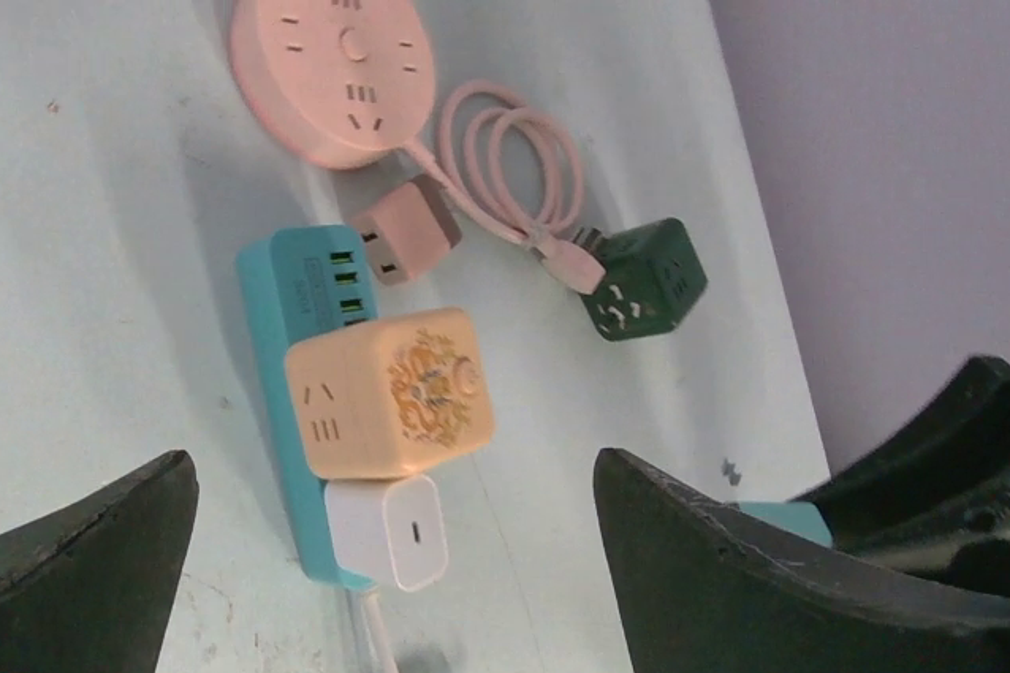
Input: Reading the objects left to right like words in a sentence, does the dark green adapter @ (x=654, y=284) come before or after the teal plastic power strip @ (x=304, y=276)?
Output: after
Input: If a sheet were pulled sideways across the picture so it covered the dark green adapter @ (x=654, y=284) before the beige cube adapter @ (x=393, y=410), which side would it come from, left or right?
Output: right
Input: To keep the teal plastic power strip in view, which half of the photo should you cover, the left or right?
Output: right
